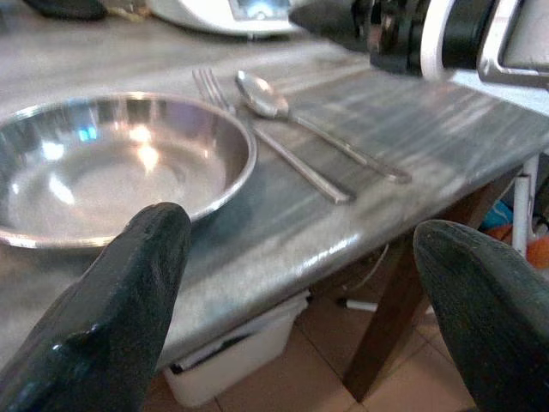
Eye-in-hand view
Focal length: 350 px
1. Estimate the distance that separates pixel 45,279 and the steel bowl near 112,164.
approximately 93 mm
2. Estimate the true distance between pixel 233,34 and pixel 219,228.
approximately 408 mm
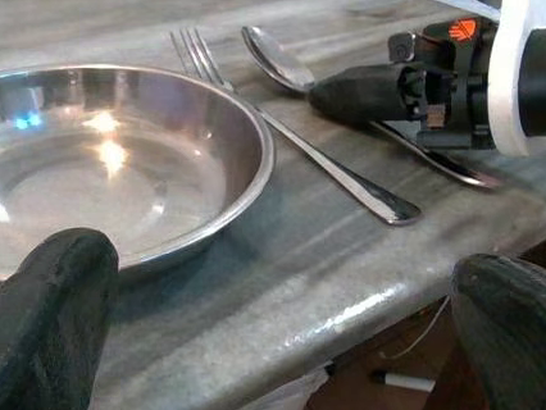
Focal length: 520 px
3. Estimate the distance that separates the steel bowl near 53,168 and pixel 44,40.
approximately 193 mm
4. Estimate the true distance between pixel 471,187 and pixel 171,369.
approximately 173 mm
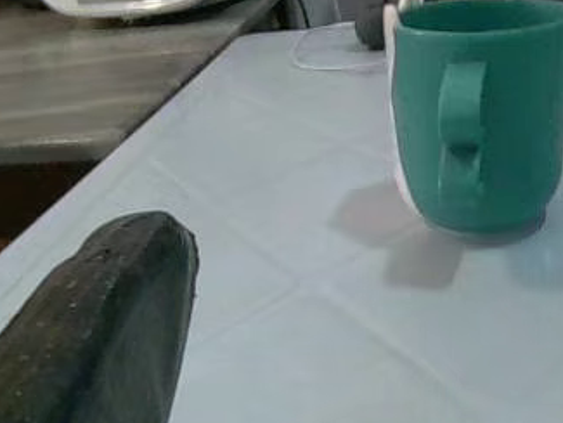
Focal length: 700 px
5. Estimate the distance that separates pixel 418,356 and the teal mug near 482,113.
approximately 91 mm
6. Estimate the true distance between pixel 33,63 and pixel 144,188.
approximately 431 mm
